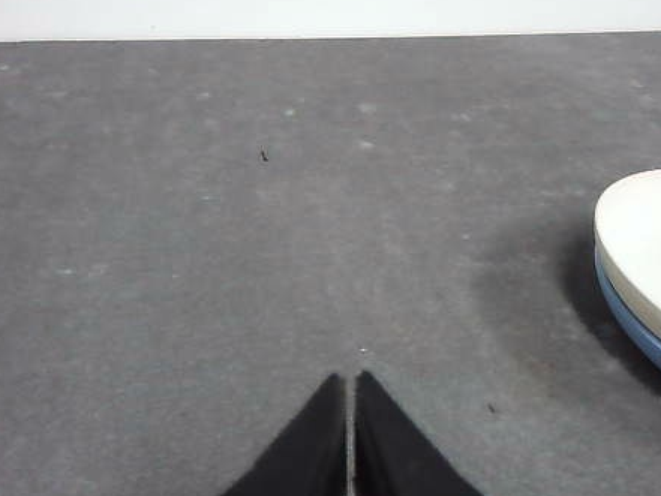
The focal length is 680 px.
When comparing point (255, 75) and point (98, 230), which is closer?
point (98, 230)

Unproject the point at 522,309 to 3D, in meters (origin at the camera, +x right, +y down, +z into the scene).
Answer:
(0.097, 0.031, 0.341)

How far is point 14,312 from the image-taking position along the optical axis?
12.95 inches

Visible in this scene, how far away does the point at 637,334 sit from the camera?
0.295 metres

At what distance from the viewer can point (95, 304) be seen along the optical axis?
0.335 meters

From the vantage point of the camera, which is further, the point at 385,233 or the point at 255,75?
the point at 255,75

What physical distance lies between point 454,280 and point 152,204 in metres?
0.188

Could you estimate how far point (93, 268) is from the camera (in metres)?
0.359

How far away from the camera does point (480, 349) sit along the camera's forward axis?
315 mm

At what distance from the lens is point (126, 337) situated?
31.6cm

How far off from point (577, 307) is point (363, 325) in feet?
0.366

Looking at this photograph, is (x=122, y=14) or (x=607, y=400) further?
(x=122, y=14)

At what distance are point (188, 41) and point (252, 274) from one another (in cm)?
40.7

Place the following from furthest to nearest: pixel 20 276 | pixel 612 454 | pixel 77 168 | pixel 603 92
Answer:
pixel 603 92, pixel 77 168, pixel 20 276, pixel 612 454

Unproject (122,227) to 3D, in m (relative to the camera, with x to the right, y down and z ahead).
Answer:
(-0.119, -0.012, 0.393)

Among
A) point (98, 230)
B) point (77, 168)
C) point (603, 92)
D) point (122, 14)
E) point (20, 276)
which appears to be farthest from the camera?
point (122, 14)

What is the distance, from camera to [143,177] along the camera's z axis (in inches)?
17.52

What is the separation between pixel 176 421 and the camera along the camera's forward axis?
0.903ft

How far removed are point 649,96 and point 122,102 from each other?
456 mm

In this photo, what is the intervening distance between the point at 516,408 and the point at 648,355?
6.3 centimetres

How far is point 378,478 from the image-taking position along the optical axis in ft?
0.294

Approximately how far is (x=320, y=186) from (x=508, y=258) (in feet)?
0.436

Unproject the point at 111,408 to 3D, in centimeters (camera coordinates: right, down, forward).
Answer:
(-8.8, 6.5, 28.1)
